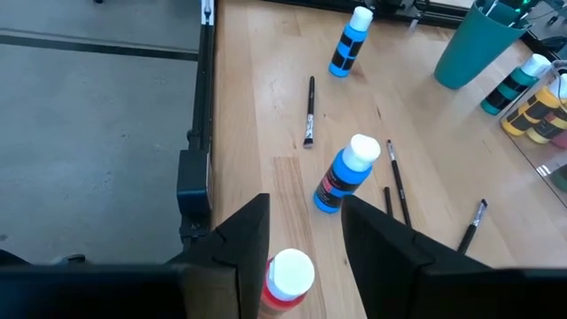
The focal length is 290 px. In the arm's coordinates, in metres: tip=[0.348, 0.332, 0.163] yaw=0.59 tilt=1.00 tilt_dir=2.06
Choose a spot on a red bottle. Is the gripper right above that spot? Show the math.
Red bottle: at (285, 276)
Going straight down, the gripper lands at: (279, 264)
Error right in the image ~ 0.004 m
Error up in the image ~ -0.006 m
Image right, in the arm's axes = (cos(yaw), sin(yaw)) = (cos(0.59), sin(0.59)) = (0.831, 0.556)
Image up, in the arm's axes = (-sin(yaw), cos(yaw)) = (-0.556, 0.831)
Move = error right * image right + error up * image up = 0.004 * (0.831, 0.556) + (-0.006) * (-0.556, 0.831) = (0.007, -0.003) m
New position = tip + move = (0.348, 0.332) + (0.007, -0.003) = (0.355, 0.329) m
Distance to move = sqrt(0.007**2 + (-0.003)**2) = 0.008 m
Lined up (within 0.02 m)? 0.008 < 0.02, so yes
